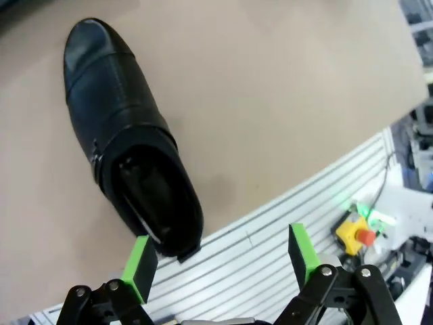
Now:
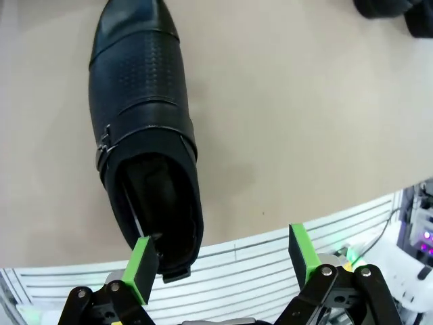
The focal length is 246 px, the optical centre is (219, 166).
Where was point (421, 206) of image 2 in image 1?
[421, 149]
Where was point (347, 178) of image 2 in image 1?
[326, 132]
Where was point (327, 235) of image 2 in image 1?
[331, 197]
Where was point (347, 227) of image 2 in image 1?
[349, 184]
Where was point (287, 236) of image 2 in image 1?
[293, 209]
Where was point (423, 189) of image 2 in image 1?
[417, 131]
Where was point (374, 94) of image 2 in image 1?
[325, 50]
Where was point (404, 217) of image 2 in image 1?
[407, 164]
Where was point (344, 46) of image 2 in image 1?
[282, 17]
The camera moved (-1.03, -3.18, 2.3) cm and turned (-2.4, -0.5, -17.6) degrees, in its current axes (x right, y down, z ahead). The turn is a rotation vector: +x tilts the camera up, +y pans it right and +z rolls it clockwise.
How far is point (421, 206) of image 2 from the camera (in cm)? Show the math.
Match in image 1: (421, 149)
Lens distortion: too large to triangulate
Estimated depth ≈ 179.6 cm
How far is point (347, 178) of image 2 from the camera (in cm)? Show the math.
Match in image 1: (326, 132)
Lens distortion: too large to triangulate
Estimated depth ≈ 32.9 cm
